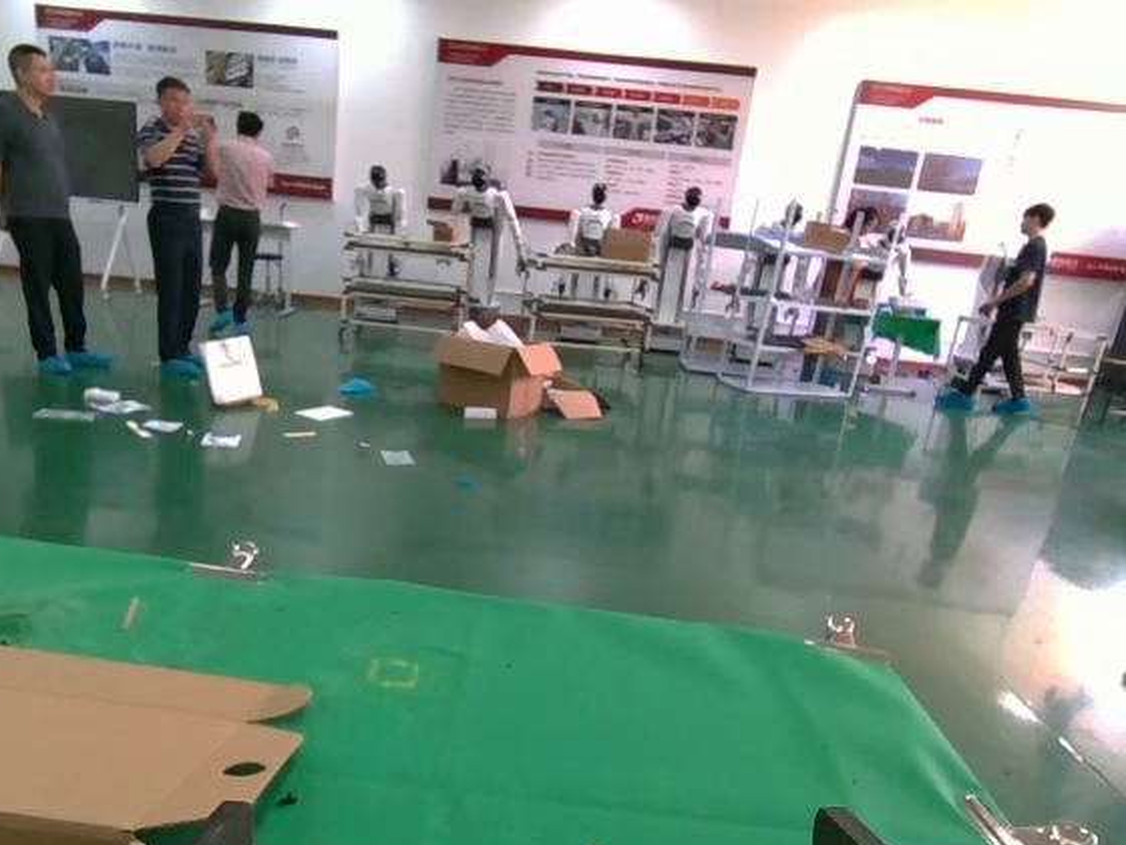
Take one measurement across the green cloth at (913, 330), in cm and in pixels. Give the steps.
Real size: about 46.8 cm
Edge pixels: (875, 318), (940, 339)
Size in the image = sqrt((940 - 875)^2 + (339 - 318)^2) = 68 px
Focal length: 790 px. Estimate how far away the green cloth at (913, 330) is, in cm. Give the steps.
Depth = focal length * real size / size in the image = 790 * 46.8 / 68 = 543.7 cm
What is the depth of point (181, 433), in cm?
362.1
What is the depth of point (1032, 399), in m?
5.653
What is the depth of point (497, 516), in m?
3.076
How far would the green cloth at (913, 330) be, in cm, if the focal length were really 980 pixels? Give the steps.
Depth = focal length * real size / size in the image = 980 * 46.8 / 68 = 674.5 cm
